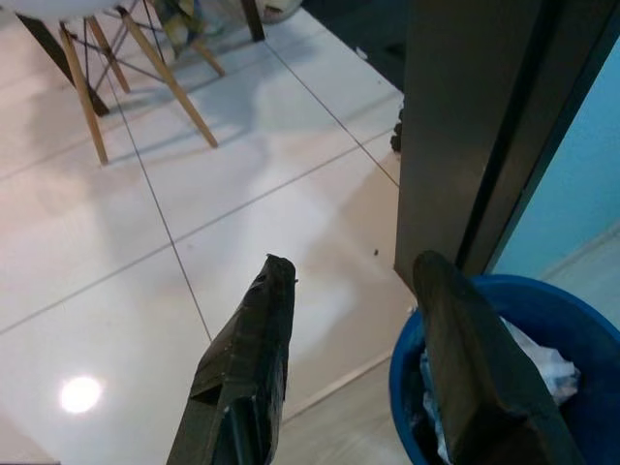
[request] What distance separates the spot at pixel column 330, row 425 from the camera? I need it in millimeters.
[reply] 695 mm.
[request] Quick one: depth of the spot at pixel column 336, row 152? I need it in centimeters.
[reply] 105.3 cm.
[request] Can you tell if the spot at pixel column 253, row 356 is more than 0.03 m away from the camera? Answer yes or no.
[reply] Yes.
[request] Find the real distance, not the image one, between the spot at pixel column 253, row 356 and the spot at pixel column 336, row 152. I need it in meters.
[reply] 1.013 m.
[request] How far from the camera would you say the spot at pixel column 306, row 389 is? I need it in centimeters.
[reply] 73.7 cm.
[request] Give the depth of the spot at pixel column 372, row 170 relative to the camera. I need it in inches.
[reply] 39.4 in.
